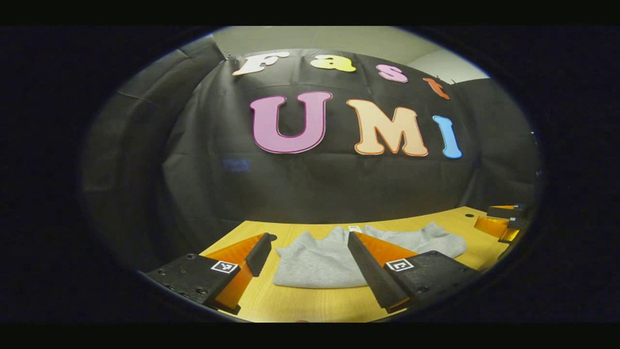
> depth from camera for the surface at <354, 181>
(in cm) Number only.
53.2
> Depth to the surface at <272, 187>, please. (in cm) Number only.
52.1
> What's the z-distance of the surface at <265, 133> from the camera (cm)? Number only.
48.7
